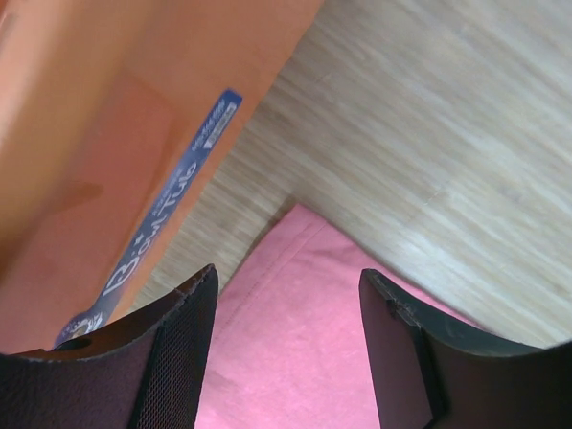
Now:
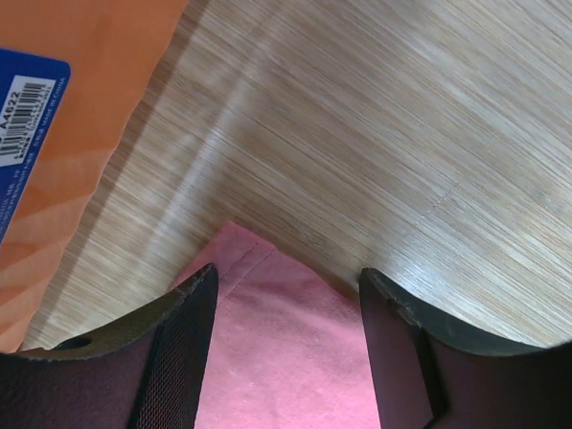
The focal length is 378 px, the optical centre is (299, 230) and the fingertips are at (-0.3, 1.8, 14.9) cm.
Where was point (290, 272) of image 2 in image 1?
[336, 241]
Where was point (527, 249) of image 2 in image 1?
[496, 227]
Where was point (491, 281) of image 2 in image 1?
[474, 250]
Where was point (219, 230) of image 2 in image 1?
[288, 212]
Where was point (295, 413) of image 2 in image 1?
[334, 351]
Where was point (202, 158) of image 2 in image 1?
[280, 163]
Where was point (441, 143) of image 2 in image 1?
[436, 153]
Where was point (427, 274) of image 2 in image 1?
[429, 245]
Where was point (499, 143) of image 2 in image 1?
[475, 154]
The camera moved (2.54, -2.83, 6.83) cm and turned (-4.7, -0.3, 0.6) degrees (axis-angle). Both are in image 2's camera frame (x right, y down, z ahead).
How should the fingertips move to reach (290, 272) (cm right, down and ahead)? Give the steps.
Same point in image 1: (336, 241)
Lens distortion: small
With the camera's turn undone = (336, 241) rotated by (4.7, 0.3, -0.6) degrees = (338, 210)
Parallax in y = 210 - 272 = -62 px
Pixels from centre = 210 - 230 = -20 px
Depth = (focal length * move down - pixels from centre * move ahead) / parallax = (378 * (-2.83) - (-20) * 6.83) / (-62) = (-1069.74 - (-136.6)) / (-62) = -933.14 / (-62) = 15.1 cm
Right of the camera = (x - centre x) * depth / focal length = (290 - 299) * 15.1 / 378 = -0.4 cm
Down from the camera = (y - centre y) * depth / focal length = (272 - 230) * 15.1 / 378 = 1.7 cm
Offset = (right, down, depth) - fingertips = (-0.4, 1.7, 15.1) - (-0.3, 1.8, 14.9) = (-0.1, -0.1, 0.2) cm
Between the fingers? yes
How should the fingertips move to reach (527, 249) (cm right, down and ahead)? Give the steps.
Same point in image 1: (496, 227)
Lens distortion: small
With the camera's turn undone = (496, 227) rotated by (4.7, 0.3, -0.6) degrees = (499, 194)
Parallax in y = 194 - 249 = -55 px
Pixels from centre = 194 - 230 = -36 px
Depth = (focal length * move down - pixels from centre * move ahead) / parallax = (378 * (-2.83) - (-36) * 6.83) / (-55) = (-1069.74 - (-245.88)) / (-55) = -823.86 / (-55) = 15.0 cm
Right of the camera ≈ 9.2 cm
Down from the camera ≈ 0.8 cm
Offset = (right, down, depth) - fingertips = (9.2, 0.8, 15.0) - (-0.3, 1.8, 14.9) = (9.5, -1.0, 0.1) cm
Between the fingers? no
